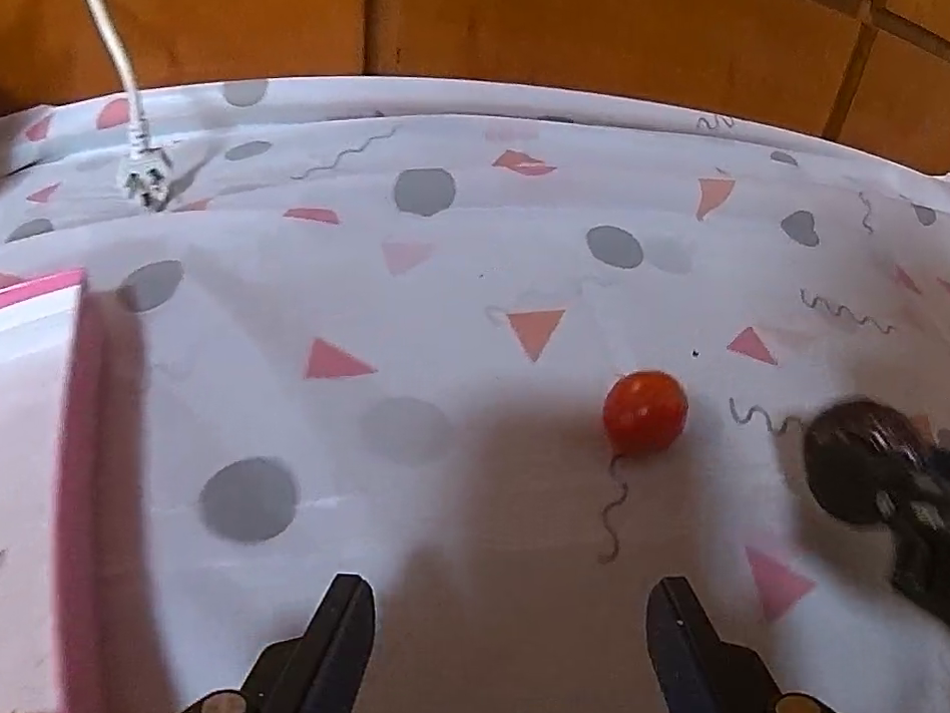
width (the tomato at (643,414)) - 3.0 centimetres.
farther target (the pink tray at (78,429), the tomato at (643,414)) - The tomato.
